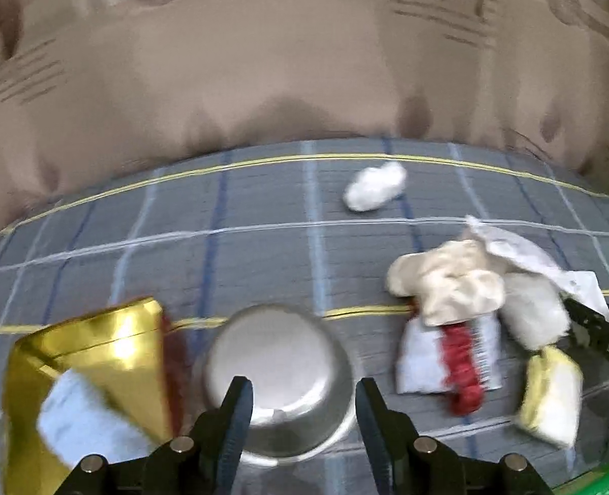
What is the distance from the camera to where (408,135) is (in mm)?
410

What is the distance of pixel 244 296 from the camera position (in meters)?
0.266

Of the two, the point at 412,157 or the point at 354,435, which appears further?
the point at 412,157

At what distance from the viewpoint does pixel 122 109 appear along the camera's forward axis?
32.9cm

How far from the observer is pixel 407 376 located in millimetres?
195

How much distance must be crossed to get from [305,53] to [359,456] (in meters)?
0.397

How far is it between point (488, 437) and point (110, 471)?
0.236m

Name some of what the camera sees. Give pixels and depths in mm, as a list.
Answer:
- light blue cloth (79, 417): 155 mm
- red scrunchie (463, 362): 193 mm
- upturned steel bowl (280, 351): 187 mm
- gold tray (104, 351): 226 mm
- cream plush (451, 281): 204 mm

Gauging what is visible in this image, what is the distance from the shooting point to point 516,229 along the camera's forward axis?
31.7 cm

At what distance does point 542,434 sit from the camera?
0.487ft

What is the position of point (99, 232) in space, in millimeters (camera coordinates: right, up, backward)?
(-258, 29, -336)

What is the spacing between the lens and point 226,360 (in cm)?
18.4

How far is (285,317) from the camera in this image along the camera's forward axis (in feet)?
0.669

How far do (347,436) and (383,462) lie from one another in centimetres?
13.5

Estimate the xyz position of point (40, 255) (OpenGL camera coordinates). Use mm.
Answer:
(-368, 9, -323)

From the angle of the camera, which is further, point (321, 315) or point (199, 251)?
point (199, 251)

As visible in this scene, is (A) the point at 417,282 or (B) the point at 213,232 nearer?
(A) the point at 417,282

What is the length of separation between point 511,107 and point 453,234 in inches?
10.37
